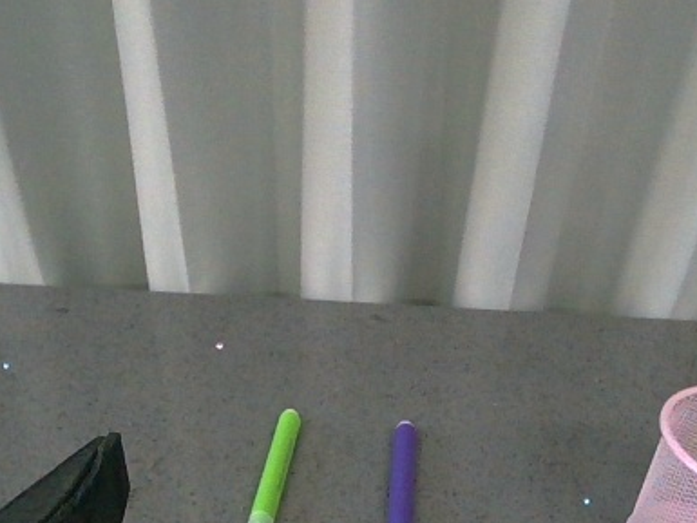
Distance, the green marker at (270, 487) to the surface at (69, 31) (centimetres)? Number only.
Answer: 40
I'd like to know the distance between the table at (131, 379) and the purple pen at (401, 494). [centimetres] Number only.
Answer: 24
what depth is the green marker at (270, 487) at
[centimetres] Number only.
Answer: 45
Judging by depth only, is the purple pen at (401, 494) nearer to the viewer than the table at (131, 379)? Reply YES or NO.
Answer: YES
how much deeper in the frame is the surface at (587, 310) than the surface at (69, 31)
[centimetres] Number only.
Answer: 13
